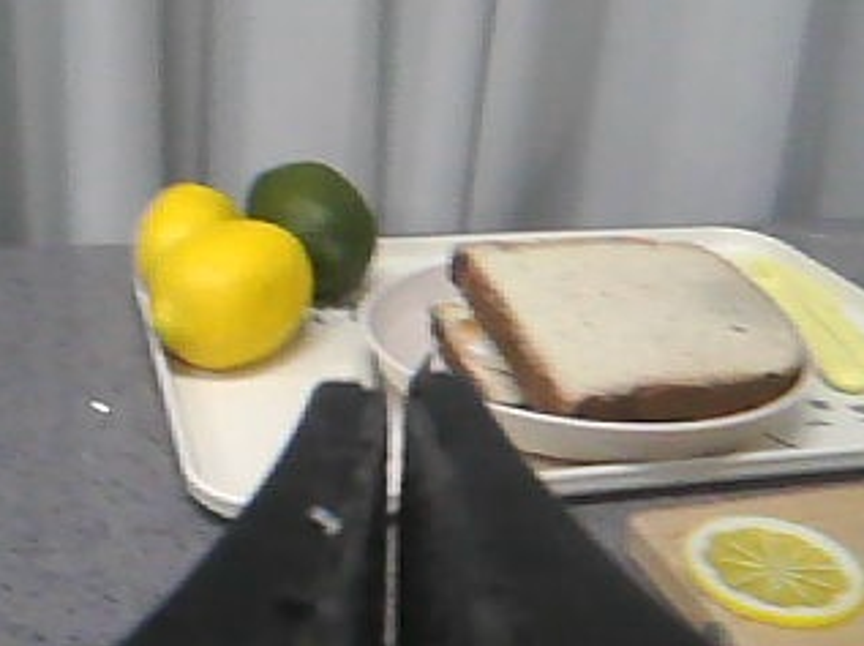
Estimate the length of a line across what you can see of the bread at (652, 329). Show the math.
Actual size ≈ 13.9 cm
Edges: (483, 329), (794, 329)
Size in the image = 794 - 483 = 311 px
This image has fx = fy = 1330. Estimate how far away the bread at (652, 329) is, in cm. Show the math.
Distance from the camera = focal length * actual size / size in the image = 1330 * 13.9 / 311 = 59.4 cm
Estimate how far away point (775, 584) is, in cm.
43.1
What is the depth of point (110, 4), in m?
0.74
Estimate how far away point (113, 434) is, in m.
0.54
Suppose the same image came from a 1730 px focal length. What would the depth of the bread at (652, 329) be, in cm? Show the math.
Distance from the camera = focal length * actual size / size in the image = 1730 * 13.9 / 311 = 77.3 cm
